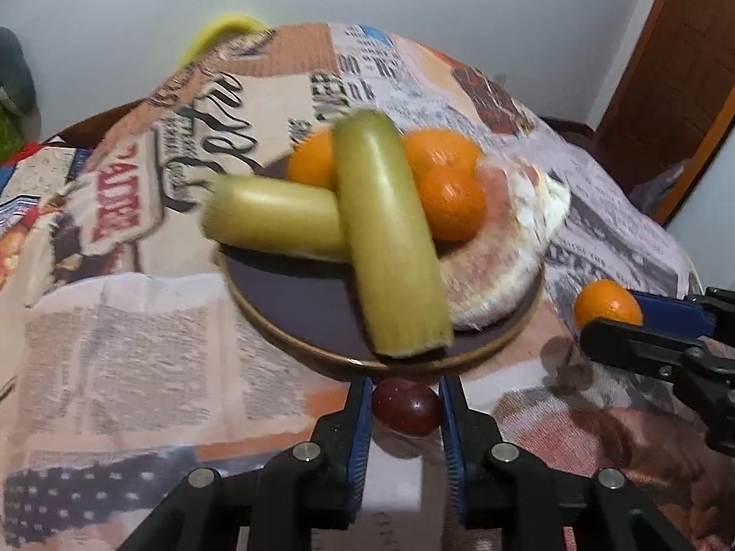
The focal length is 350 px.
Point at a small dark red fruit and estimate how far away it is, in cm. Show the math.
Location: (405, 406)
Opposite edges: (398, 432), (415, 381)
Size in the image = sqrt((415 - 398)**2 + (432 - 381)**2) = 54 px
Physical size ~ 1.8 cm
Depth = focal length * physical size / size in the image = 350 * 1.8 / 54 = 11.7 cm
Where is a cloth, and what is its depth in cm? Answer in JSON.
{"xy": [135, 393], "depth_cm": 11.8}
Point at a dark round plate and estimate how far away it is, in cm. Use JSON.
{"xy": [300, 302], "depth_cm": 16.3}
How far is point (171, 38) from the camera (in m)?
0.784
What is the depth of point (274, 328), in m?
0.144
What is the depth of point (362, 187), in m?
0.141
